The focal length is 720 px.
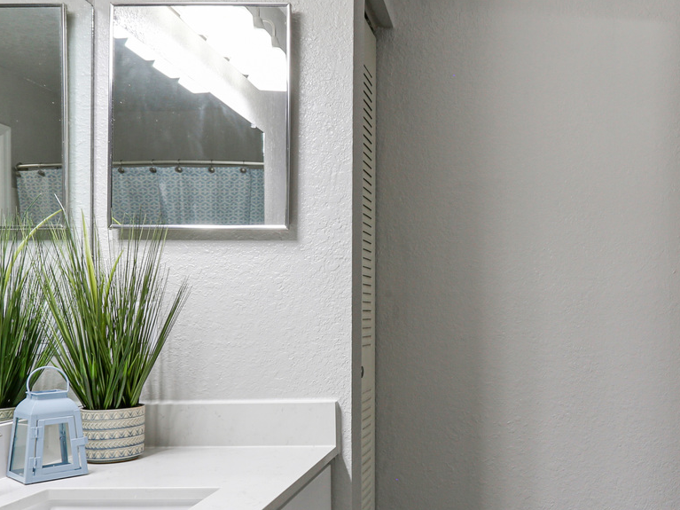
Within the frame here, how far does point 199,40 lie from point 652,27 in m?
1.31

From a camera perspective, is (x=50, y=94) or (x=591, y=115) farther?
(x=591, y=115)

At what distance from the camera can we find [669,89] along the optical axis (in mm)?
2102

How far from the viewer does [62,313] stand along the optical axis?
1.63 metres

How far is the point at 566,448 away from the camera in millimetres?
2063

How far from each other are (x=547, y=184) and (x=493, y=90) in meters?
0.33

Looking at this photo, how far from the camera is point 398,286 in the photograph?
7.24 ft

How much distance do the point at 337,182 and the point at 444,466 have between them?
967 mm

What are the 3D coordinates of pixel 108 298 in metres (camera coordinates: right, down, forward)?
(-0.47, 0.10, 1.64)

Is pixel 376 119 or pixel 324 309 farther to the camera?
pixel 376 119

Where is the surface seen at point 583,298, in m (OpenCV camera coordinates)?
(0.74, 0.13, 2.10)

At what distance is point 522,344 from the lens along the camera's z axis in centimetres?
212

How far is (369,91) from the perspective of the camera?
212 centimetres

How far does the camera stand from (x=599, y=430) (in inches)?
80.7

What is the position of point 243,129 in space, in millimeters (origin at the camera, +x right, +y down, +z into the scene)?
(-202, -277, 1740)

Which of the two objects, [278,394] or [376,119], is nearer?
[278,394]

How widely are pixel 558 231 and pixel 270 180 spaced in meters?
0.92

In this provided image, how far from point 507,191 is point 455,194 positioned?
16cm

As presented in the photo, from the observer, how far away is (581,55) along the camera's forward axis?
2.17 metres

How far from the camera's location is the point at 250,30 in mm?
1753

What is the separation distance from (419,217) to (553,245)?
1.37 feet
